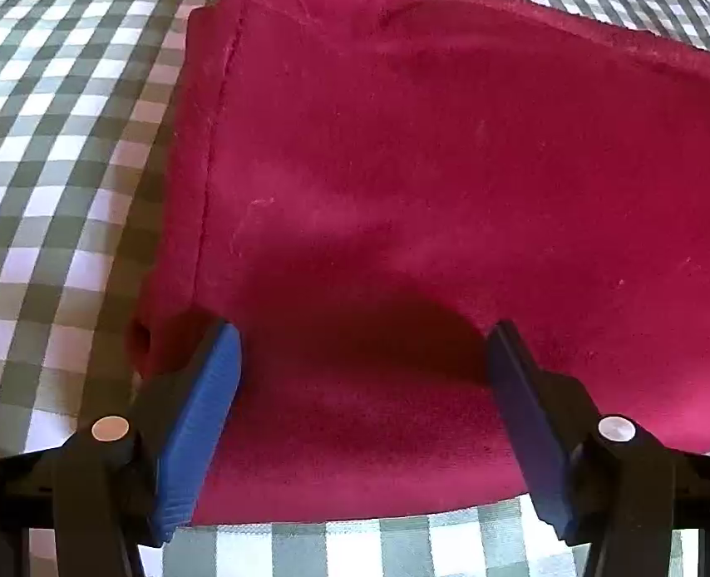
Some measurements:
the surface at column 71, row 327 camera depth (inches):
6.1
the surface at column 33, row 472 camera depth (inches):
2.8
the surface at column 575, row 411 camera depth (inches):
3.5
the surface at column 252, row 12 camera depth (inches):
7.4
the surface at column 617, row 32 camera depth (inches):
9.5
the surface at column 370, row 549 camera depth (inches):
5.2
